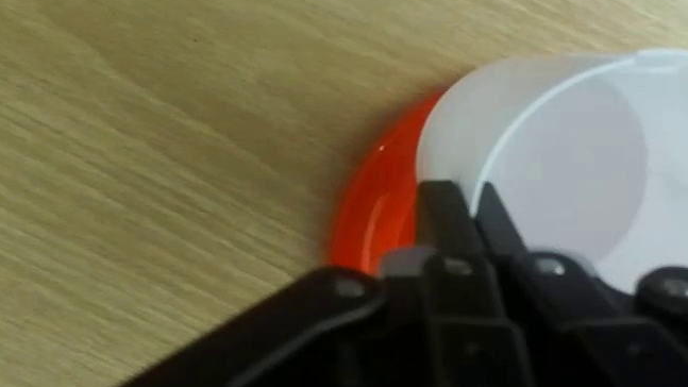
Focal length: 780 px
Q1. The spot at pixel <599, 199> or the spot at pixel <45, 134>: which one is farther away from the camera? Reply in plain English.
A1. Between the spot at pixel <599, 199> and the spot at pixel <45, 134>, the object deeper in the scene is the spot at pixel <45, 134>.

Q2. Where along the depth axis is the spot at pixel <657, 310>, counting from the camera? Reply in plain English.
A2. The spot at pixel <657, 310> has a depth from the camera of 4.7 in.

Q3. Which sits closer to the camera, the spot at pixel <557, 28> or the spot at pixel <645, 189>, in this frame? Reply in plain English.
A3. Comparing the spot at pixel <557, 28> with the spot at pixel <645, 189>, the nearer to the camera is the spot at pixel <645, 189>.

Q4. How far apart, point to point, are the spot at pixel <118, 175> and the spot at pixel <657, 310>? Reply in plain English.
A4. From the spot at pixel <118, 175> to the spot at pixel <657, 310> it is 7.9 in.

